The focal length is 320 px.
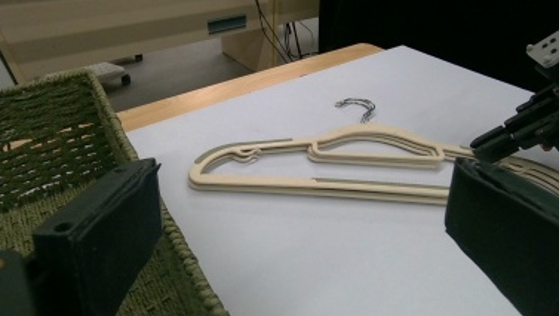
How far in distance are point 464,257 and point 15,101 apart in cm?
41.9

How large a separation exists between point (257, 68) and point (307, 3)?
1.525ft

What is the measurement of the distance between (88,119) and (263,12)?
58.80 inches

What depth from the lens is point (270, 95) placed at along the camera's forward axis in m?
0.512

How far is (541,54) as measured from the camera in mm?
314

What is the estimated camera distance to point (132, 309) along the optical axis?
240mm

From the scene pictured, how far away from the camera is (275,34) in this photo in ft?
5.690

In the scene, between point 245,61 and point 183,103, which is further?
point 245,61

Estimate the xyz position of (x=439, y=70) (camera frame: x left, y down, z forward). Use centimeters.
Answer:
(-29.8, -16.4, 60.4)

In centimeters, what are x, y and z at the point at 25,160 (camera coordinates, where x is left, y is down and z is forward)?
(24.6, 0.3, 30.3)

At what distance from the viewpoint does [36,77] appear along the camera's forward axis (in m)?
1.209

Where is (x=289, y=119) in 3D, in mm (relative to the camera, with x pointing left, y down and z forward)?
(-14, -55, 459)

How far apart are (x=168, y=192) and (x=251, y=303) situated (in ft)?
0.503

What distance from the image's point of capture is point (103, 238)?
64 millimetres

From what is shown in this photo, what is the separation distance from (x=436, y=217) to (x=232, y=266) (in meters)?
0.206

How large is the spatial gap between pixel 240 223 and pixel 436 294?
177 mm

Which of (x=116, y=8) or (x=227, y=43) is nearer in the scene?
(x=116, y=8)

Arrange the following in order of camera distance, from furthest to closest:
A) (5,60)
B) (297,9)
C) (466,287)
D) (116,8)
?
(297,9)
(116,8)
(5,60)
(466,287)

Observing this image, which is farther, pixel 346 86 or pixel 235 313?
pixel 346 86

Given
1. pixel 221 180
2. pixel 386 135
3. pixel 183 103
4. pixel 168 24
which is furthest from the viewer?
pixel 168 24

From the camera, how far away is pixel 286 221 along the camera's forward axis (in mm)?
316

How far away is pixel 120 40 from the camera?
1317mm

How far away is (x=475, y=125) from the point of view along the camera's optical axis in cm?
46.0
